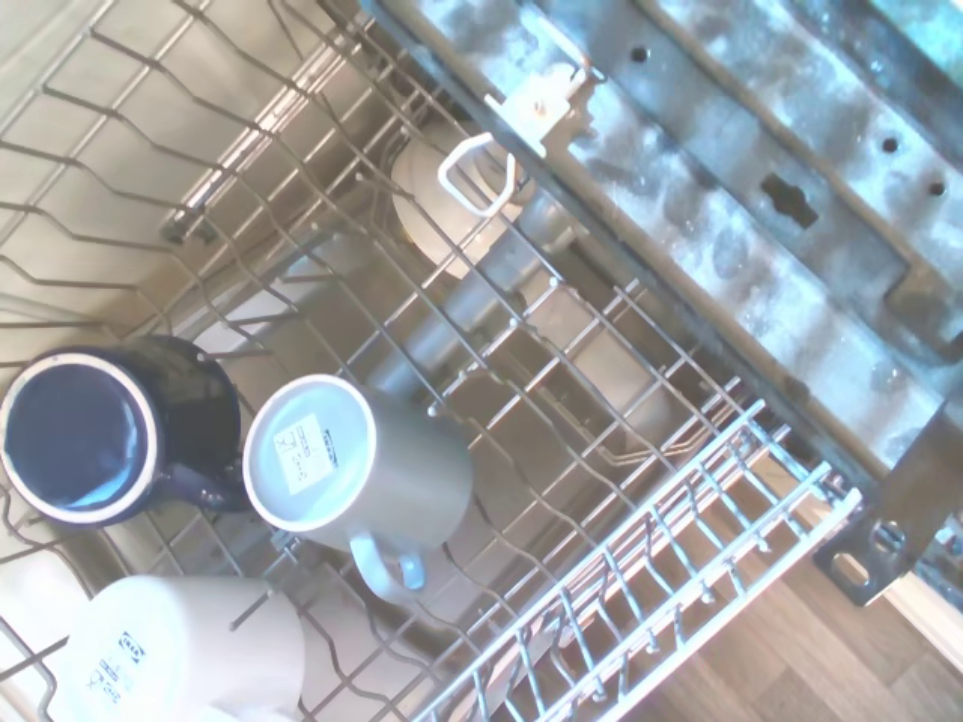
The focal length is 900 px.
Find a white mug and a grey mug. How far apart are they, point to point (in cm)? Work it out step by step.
White mug: at (173, 659), depth ~ 44.3 cm
Grey mug: at (358, 471), depth ~ 41.6 cm
Gap across the image ~ 13.3 cm
Depth gap = 44.3 - 41.6 = 2.7 cm
Distance = sqrt(gap across the image**2 + depth gap**2) = sqrt(13.3**2 + 2.7**2) = 13.6 cm
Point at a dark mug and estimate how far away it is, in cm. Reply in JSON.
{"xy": [89, 436], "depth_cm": 45.6}
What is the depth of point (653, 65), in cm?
29.3
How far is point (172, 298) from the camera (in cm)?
56.4
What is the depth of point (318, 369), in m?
0.558
